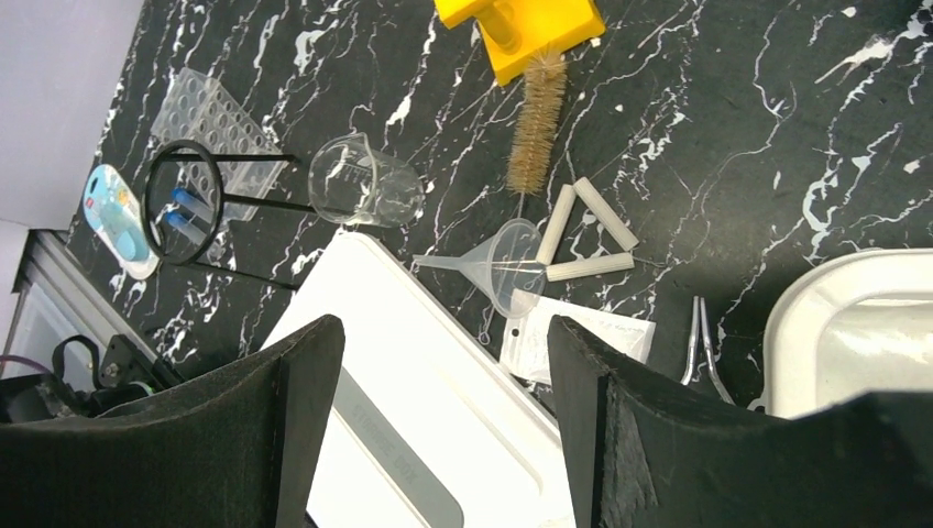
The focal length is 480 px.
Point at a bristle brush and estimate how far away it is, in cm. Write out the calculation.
Pixel: (546, 72)
Opposite edges: (525, 193), (549, 52)
Size in the image = √((549 − 525)² + (193 − 52)²) = 143 px
Actual size ≈ 9.2 cm
Distance from the camera = focal length × actual size ÷ size in the image = 480 × 9.2 ÷ 143 = 30.9 cm
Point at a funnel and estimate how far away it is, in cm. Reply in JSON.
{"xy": [487, 261], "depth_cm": 29.9}
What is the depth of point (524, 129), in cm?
31.7
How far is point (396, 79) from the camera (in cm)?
38.3
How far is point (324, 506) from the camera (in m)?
0.394
